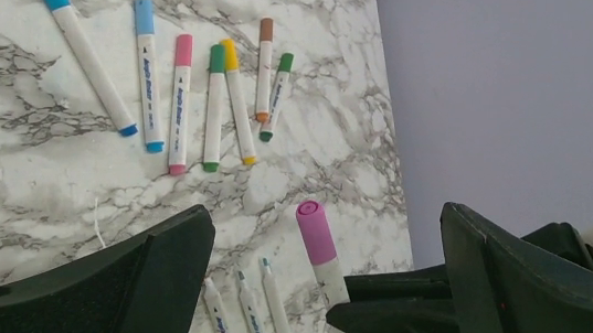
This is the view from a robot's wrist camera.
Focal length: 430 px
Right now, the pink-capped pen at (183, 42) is 0.282 meters from the gripper tips.
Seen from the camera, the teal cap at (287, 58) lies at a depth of 0.506 meters.
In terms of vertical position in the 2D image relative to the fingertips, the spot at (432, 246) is further down.
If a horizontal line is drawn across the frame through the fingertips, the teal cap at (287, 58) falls above it.
